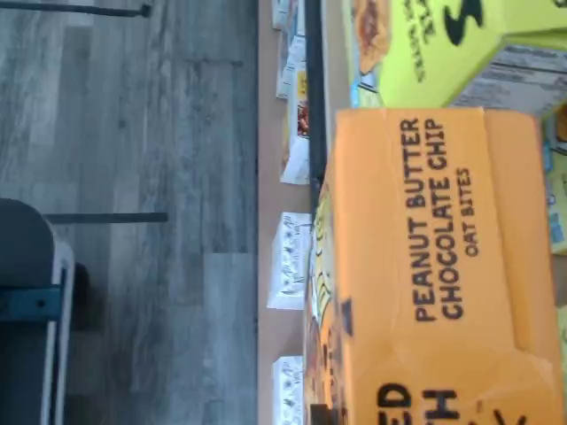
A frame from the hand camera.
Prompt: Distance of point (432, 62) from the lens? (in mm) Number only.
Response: 217

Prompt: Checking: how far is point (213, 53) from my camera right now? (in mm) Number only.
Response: 1159

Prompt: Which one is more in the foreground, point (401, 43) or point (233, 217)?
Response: point (401, 43)

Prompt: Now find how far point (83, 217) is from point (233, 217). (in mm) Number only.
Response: 282

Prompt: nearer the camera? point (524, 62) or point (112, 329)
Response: point (524, 62)

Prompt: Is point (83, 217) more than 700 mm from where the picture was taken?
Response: yes

